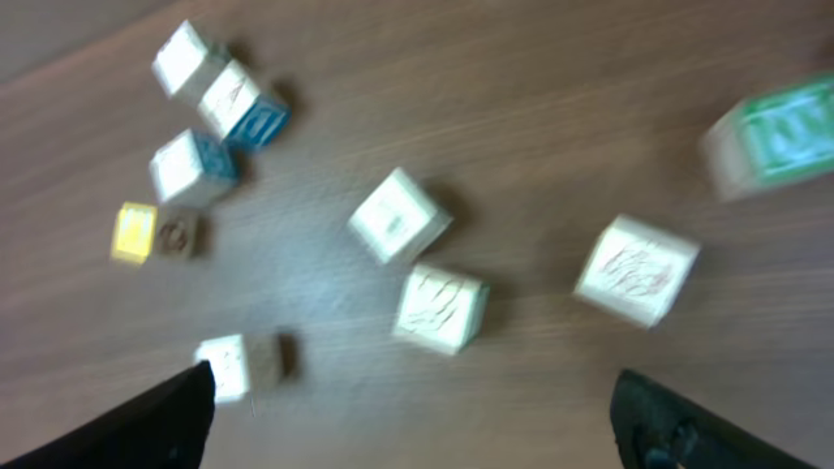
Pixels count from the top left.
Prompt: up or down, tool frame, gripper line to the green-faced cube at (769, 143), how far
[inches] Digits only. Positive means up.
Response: 1.5

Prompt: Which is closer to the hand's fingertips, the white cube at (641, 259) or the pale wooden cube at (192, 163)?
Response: white cube

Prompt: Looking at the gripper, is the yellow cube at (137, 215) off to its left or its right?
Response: left

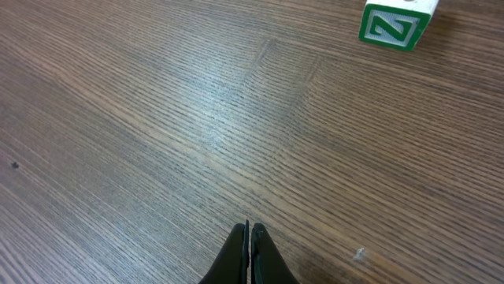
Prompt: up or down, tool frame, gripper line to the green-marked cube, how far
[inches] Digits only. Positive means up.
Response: 2.9

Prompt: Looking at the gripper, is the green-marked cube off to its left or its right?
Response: right

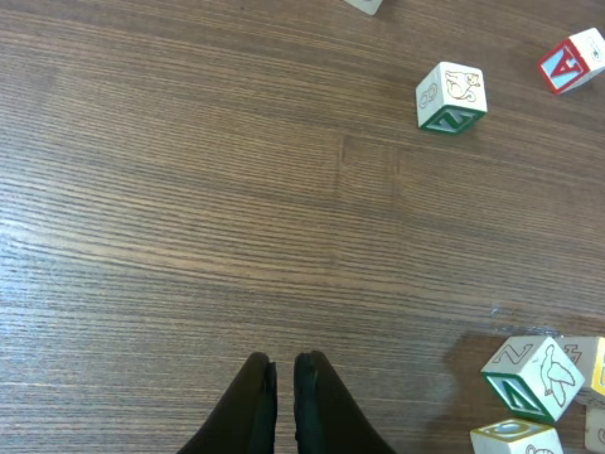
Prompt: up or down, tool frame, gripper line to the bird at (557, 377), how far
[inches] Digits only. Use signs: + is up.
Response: -3.4

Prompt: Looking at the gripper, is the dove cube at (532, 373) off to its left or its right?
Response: right

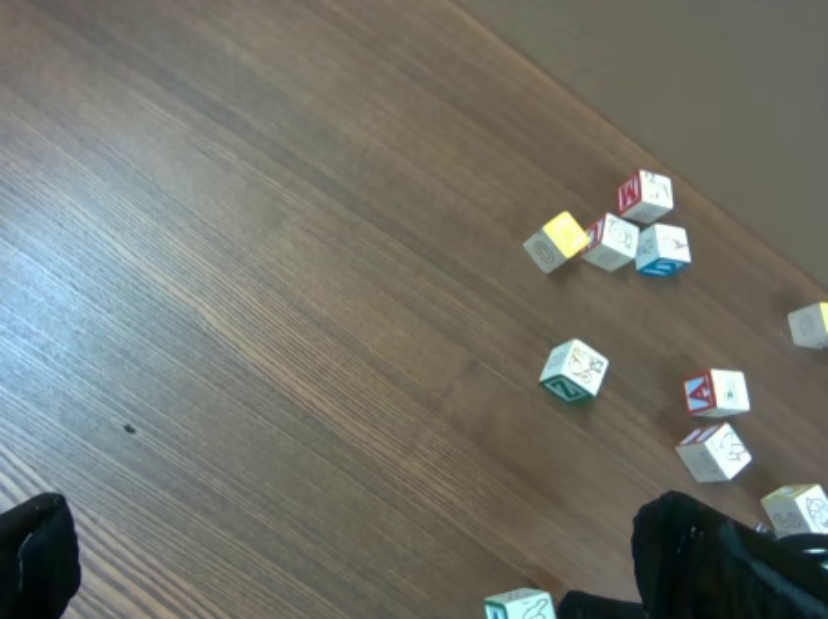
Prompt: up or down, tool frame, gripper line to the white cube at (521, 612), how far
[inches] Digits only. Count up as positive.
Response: -9.0

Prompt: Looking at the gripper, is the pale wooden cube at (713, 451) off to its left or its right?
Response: right

